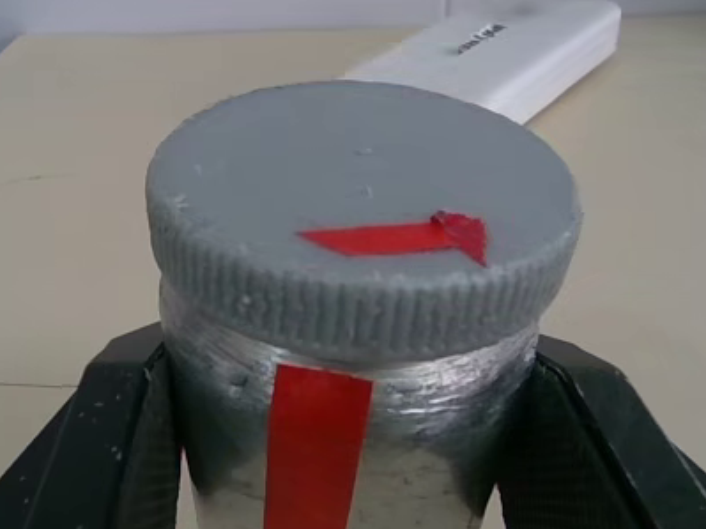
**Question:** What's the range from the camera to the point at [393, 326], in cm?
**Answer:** 6.2

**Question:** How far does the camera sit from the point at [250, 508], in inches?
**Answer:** 3.1

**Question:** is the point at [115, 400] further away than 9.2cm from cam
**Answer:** No

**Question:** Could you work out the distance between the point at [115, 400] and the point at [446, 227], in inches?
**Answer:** 1.5

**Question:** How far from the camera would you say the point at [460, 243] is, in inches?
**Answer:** 2.6

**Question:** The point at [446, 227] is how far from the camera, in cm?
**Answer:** 6.9

